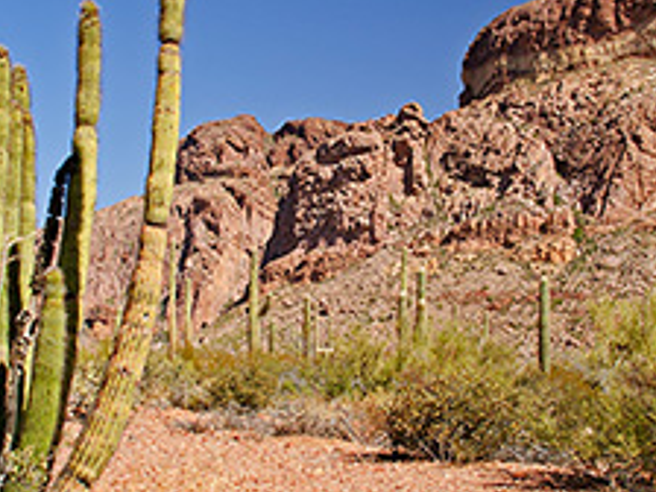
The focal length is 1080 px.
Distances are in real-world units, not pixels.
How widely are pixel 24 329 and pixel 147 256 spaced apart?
29.7 inches

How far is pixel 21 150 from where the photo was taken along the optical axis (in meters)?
6.28

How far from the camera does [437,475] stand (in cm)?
1120

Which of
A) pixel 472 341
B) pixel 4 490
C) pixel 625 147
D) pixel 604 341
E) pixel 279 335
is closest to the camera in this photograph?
pixel 4 490

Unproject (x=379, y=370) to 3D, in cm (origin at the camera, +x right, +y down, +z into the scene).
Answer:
(91, 220, 1941)

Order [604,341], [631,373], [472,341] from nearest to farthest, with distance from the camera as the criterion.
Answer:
1. [631,373]
2. [604,341]
3. [472,341]

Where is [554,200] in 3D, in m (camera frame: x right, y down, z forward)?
(14.57, -2.96, 69.65)

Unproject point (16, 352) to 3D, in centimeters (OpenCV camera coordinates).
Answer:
(-170, 58, 592)

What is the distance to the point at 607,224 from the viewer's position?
206ft

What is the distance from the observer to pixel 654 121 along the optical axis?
69.5 meters

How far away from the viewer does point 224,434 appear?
49.8ft

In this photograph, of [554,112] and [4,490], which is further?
[554,112]

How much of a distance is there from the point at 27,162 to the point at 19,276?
2.27 ft

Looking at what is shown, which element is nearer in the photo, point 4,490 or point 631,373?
point 4,490

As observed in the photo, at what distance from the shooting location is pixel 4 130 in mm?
5891

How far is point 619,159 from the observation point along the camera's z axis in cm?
6837

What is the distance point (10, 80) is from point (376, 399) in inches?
441

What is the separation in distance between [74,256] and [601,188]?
64.6 metres

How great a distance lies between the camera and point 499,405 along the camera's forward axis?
12592mm

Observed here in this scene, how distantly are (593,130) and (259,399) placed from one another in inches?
2322

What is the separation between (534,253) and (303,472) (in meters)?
48.3

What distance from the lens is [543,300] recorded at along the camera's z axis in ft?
81.6
